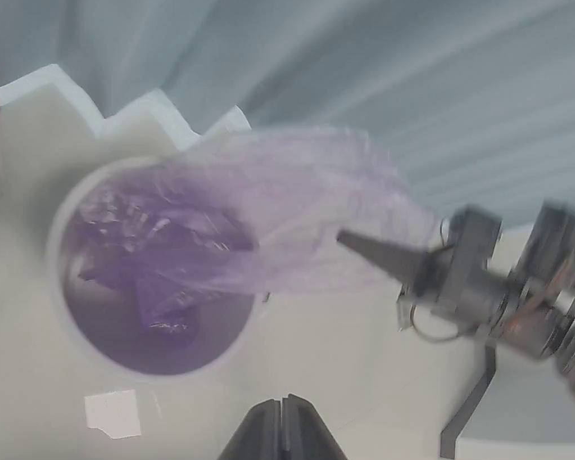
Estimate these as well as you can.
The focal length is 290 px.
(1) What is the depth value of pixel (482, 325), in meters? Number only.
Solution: 0.194
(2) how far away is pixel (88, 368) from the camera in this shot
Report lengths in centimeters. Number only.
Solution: 35.3
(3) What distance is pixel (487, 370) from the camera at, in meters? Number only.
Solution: 1.739
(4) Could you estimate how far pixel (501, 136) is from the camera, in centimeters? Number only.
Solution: 67.6
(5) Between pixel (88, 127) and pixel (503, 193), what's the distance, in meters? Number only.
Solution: 1.415
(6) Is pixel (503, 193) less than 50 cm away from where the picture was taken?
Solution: no
